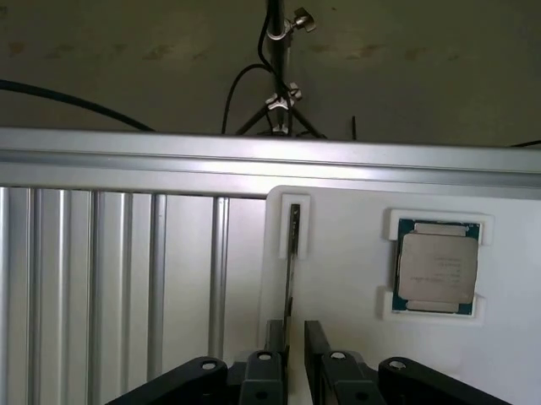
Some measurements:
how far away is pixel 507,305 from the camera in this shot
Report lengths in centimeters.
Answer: 19.7 cm
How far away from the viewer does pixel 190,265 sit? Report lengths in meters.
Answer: 0.211 m
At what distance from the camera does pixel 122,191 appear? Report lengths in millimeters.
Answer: 211 mm
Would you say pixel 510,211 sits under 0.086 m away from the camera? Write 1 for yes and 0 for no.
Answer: 0
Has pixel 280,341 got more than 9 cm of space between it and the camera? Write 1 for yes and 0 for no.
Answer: 1
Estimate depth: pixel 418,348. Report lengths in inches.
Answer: 7.9 in
